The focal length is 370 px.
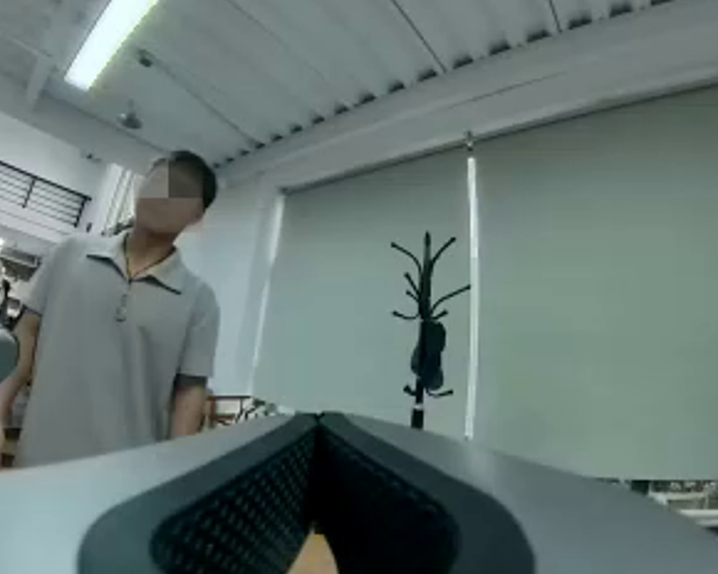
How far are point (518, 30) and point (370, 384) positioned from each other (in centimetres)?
220.4

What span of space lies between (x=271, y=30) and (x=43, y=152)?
6.41m

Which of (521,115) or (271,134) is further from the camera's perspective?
(271,134)

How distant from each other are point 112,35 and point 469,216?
2.19 meters

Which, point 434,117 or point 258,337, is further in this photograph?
point 258,337

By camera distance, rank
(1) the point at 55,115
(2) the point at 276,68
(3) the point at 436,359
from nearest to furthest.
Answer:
(3) the point at 436,359 → (2) the point at 276,68 → (1) the point at 55,115

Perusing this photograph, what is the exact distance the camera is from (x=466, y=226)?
210.7 cm

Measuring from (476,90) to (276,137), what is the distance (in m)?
1.70

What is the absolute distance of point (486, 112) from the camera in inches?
78.64

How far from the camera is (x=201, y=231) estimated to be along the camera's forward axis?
3.54 metres

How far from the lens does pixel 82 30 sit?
5.291 feet

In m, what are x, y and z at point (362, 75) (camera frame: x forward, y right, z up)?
(2.115, 0.044, 1.336)

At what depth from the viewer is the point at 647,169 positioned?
1.55 metres

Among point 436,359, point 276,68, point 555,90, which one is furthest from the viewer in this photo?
point 276,68

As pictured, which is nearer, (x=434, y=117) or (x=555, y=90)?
(x=555, y=90)

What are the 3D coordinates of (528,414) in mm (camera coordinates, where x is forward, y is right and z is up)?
(1723, 815, -625)

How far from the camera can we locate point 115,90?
2249mm

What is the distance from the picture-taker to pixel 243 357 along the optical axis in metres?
2.86

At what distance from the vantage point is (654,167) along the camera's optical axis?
1.53 m

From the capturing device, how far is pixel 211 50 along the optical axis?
1.90 meters

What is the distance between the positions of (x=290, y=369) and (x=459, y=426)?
1.29 meters

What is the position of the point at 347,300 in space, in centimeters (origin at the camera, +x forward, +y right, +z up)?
(251.4, -7.3, -9.4)

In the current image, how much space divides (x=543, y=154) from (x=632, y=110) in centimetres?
54.6
